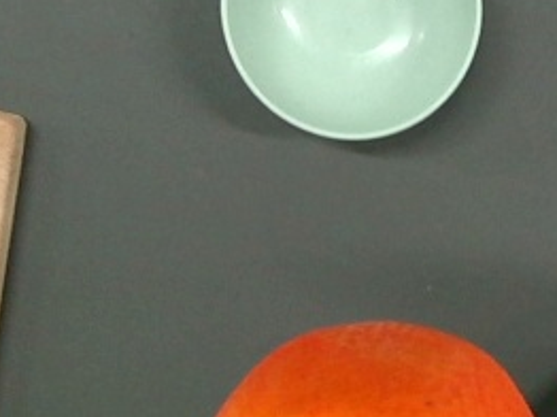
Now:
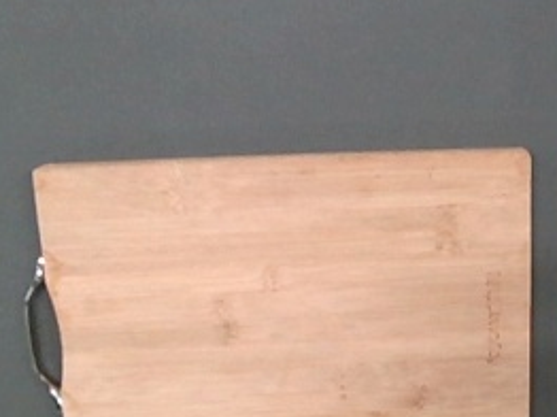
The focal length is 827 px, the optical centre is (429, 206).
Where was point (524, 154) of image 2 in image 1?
[11, 122]
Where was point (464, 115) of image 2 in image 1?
out of view
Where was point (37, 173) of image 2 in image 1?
out of view
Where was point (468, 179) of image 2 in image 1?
out of view
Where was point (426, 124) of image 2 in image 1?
out of view
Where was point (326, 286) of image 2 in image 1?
out of view
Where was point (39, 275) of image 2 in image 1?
out of view
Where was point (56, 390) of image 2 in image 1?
out of view
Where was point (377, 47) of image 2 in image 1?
out of view
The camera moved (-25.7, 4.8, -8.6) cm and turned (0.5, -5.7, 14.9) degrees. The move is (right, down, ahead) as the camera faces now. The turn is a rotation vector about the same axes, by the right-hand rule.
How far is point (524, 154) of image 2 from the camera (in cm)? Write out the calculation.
Match in image 1: (11, 122)
Lens distortion: small
With the camera's turn undone = (11, 122) rotated by (-0.5, 5.7, -14.9) degrees = (103, 228)
Disparity in x = 103 - 524 = -421 px
Pixels from centre = 103 - 429 = -326 px
Depth = (focal length * move right - pixels from centre * move ahead) / disparity = (827 * (-25.7) - (-326) * (-8.6)) / (-421) = (-21253.9 - 2803.6) / (-421) = -24057.5 / (-421) = 57.1 cm
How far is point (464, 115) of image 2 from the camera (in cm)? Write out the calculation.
Match in image 1: out of view, so can't triangulate
Estimated depth ~ 56.7 cm
